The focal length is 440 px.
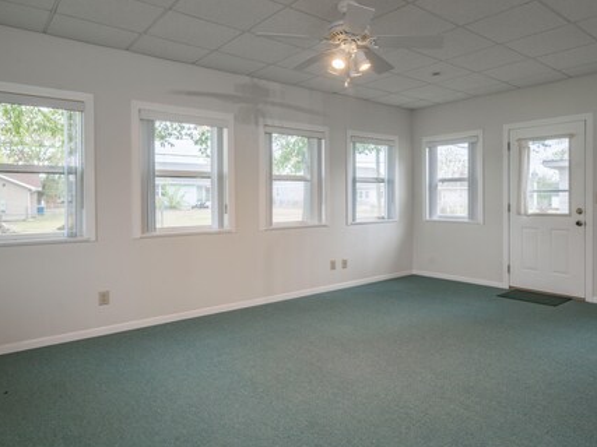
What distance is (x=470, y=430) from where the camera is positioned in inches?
90.3

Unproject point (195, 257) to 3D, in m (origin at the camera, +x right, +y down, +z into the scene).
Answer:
(-1.03, 0.34, 4.68)

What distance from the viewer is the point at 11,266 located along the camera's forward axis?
3.84 m

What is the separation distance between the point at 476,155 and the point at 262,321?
11.8 feet

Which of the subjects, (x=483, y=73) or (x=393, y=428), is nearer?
(x=393, y=428)

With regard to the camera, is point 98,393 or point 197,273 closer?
point 98,393

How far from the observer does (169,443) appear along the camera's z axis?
2.38 m

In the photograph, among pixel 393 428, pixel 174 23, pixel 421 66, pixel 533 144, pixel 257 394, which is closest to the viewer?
pixel 393 428

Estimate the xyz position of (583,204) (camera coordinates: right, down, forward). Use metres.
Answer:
(3.24, -0.21, 4.66)

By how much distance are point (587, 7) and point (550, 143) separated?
2.36 metres

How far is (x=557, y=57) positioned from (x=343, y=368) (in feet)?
11.6

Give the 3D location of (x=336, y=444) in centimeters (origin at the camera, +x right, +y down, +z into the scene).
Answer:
(20, 110, 227)

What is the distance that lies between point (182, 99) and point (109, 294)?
77.3 inches

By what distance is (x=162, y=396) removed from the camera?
2.93m

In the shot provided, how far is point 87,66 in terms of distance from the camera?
4032 mm

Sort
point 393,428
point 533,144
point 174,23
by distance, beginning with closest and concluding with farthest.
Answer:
point 393,428 → point 174,23 → point 533,144

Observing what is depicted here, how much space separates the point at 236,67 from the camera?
4631mm

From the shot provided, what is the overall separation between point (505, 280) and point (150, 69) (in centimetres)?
479

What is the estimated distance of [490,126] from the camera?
18.1ft

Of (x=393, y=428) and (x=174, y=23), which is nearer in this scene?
(x=393, y=428)

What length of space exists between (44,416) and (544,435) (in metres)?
2.74

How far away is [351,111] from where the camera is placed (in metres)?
5.82

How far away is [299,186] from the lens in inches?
218
